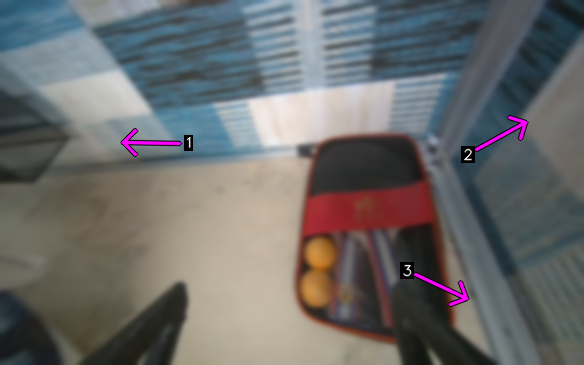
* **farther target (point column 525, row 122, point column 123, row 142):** Point column 123, row 142
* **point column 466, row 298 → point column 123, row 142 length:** 707 mm
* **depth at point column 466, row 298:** 240 mm
